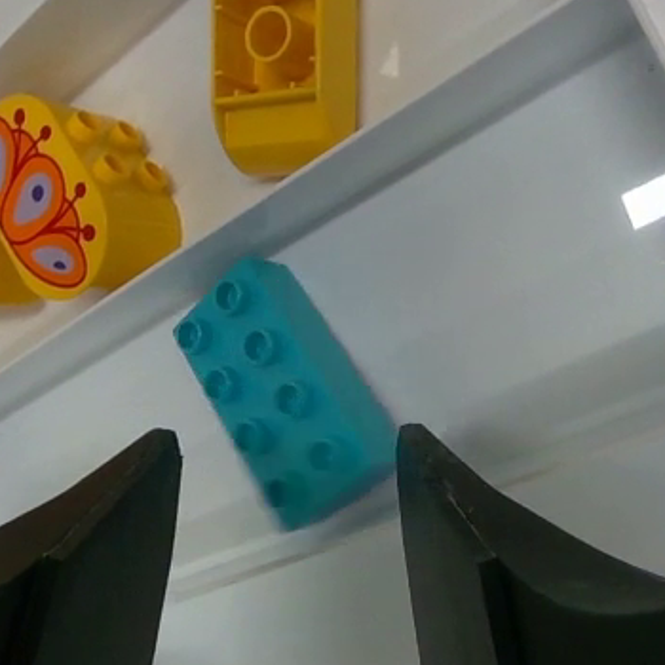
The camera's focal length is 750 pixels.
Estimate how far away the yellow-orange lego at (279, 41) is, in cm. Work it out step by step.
Real size ≈ 3.5 cm
Endpoints: (214, 41), (356, 43)
Size in the image = √((356 - 214)² + (43 - 41)²) = 142 px
Distance = focal length × real size / size in the image = 750 × 3.5 / 142 = 18.5 cm
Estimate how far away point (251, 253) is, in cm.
20.3
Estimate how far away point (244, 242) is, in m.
0.194
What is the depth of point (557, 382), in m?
0.174
